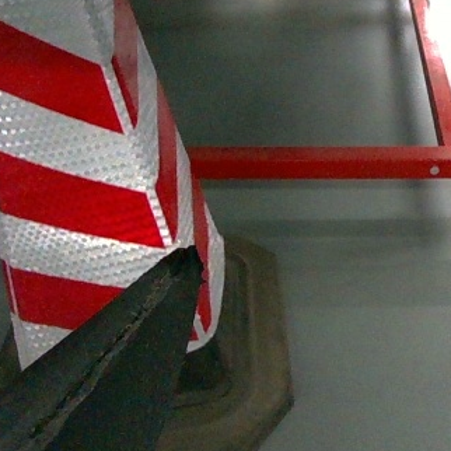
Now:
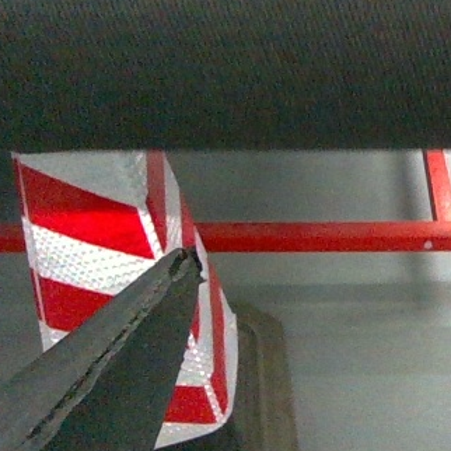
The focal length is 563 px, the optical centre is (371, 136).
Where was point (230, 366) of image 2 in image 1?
[215, 285]
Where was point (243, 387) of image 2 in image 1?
[230, 313]
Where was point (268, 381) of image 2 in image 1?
[257, 309]
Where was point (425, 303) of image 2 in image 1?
[430, 237]
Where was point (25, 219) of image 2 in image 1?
out of view
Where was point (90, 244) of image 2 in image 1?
[50, 113]
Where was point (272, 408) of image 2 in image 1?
[261, 335]
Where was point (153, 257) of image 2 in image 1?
[123, 133]
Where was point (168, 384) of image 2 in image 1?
on the gripper
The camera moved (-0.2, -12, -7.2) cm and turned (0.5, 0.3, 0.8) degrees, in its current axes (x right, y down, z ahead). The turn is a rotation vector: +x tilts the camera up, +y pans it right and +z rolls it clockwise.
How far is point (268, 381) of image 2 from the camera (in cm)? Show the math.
In image 1: (257, 309)
Lens distortion: small
Corrected for the turn = (257, 309) rotated by (-0.5, -0.3, -0.8) degrees = (256, 316)
Shift in y = 316 - 381 = -65 px
Pixels from centre = 316 - 136 = 180 px
Depth = (focal length · move down - pixels from centre · move ahead) / shift = (563 · (-12) - 180 · (-7.2)) / (-65) = (-6756 - (-1296)) / (-65) = -5460 / (-65) = 84.0 cm
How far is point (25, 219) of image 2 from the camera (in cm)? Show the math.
In image 1: out of view, so can't triangulate
Estimated depth ≈ 53.7 cm
